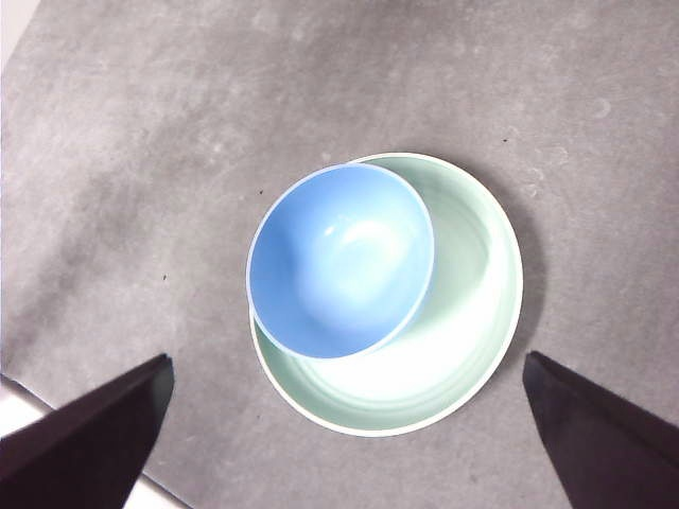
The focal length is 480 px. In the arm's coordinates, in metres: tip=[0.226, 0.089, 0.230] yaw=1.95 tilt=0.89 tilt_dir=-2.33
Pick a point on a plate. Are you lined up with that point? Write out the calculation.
Plate: at (467, 350)
Going straight down, the gripper lands at: (500, 426)
Error right in the picture ≈ -0.014 m
Error up in the picture ≈ 0.045 m
Picture right, in the arm's axes = (cos(yaw), sin(yaw)) = (cos(1.95), sin(1.95)) = (-0.370, 0.929)
Picture up, in the arm's axes = (-sin(yaw), cos(yaw)) = (-0.929, -0.370)
Move = error right × picture right + error up × picture up = -0.014 × (-0.370, 0.929) + 0.045 × (-0.929, -0.370) = (-0.037, -0.030) m
Target = tip + move = (0.226, 0.089) + (-0.037, -0.030) = (0.189, 0.059) m
Distance to move = √((-0.037)² + (-0.030)²) = 0.048 m
Lined up (within 0.02 m)? 0.048 ≥ 0.02, so no
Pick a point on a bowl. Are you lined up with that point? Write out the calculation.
Bowl: at (341, 260)
Going straight down, the gripper lands at: (500, 426)
Error right in the picture ≈ -0.104 m
Error up in the picture ≈ 0.122 m
Picture right, in the arm's axes = (cos(yaw), sin(yaw)) = (cos(1.95), sin(1.95)) = (-0.370, 0.929)
Picture up, in the arm's axes = (-sin(yaw), cos(yaw)) = (-0.929, -0.370)
Move = error right × picture right + error up × picture up = -0.104 × (-0.370, 0.929) + 0.122 × (-0.929, -0.370) = (-0.075, -0.142) m
Target = tip + move = (0.226, 0.089) + (-0.075, -0.142) = (0.151, -0.053) m
Distance to move = √((-0.075)² + (-0.142)²) = 0.161 m
Lined up (within 0.02 m)? 0.161 ≥ 0.02, so no
